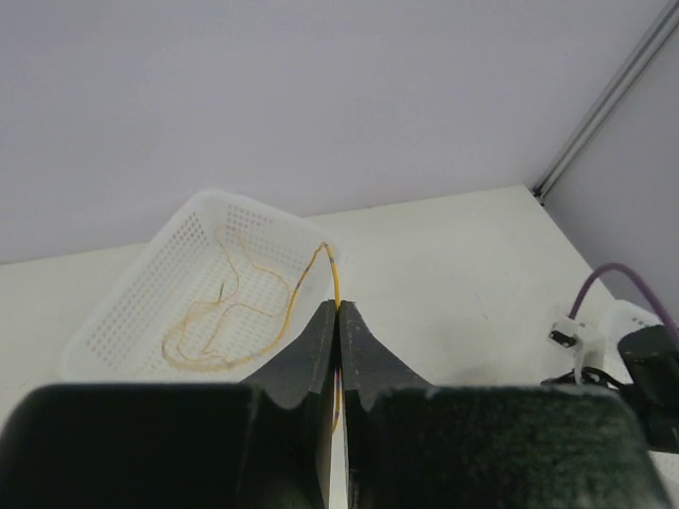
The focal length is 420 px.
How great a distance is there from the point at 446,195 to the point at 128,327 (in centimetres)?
66.6

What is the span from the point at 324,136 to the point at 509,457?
0.665 m

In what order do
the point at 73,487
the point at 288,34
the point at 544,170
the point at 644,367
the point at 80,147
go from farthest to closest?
the point at 544,170 > the point at 80,147 > the point at 288,34 > the point at 644,367 > the point at 73,487

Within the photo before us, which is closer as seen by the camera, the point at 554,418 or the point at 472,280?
the point at 554,418

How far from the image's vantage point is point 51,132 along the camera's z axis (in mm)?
516

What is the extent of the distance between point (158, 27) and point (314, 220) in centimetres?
42.4

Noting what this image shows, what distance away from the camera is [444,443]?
31 millimetres

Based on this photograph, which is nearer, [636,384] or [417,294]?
[636,384]

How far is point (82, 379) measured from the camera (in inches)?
19.48

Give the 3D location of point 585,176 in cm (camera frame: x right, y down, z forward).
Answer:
(56.8, -19.3, 88.8)

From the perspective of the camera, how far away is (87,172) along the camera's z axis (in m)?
0.578

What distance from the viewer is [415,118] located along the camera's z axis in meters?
0.687

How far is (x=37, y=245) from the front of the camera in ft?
2.161

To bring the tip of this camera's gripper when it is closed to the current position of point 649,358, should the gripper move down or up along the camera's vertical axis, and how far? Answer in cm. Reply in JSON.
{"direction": "down", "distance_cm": 6.5}

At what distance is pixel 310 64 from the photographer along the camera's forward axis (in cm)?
54.7

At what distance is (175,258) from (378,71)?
0.408 meters

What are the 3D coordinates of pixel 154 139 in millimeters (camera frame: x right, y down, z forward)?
(-231, -170, 567)

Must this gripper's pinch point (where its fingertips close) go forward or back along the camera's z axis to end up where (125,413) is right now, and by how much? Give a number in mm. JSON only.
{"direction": "back", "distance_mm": 116}

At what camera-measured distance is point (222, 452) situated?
31 millimetres

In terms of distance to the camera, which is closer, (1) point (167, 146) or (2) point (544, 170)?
(1) point (167, 146)

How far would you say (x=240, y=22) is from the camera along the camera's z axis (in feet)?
1.568

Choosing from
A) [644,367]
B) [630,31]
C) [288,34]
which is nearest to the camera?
[644,367]

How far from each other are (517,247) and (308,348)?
84.8 cm

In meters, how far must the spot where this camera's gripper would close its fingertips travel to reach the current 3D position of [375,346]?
0.050

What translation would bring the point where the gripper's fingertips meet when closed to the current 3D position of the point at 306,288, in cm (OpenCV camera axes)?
(-3.2, 2.3, 55.1)

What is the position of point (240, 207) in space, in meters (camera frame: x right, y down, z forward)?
(-0.137, -0.092, 0.668)

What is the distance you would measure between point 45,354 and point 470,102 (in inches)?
30.07
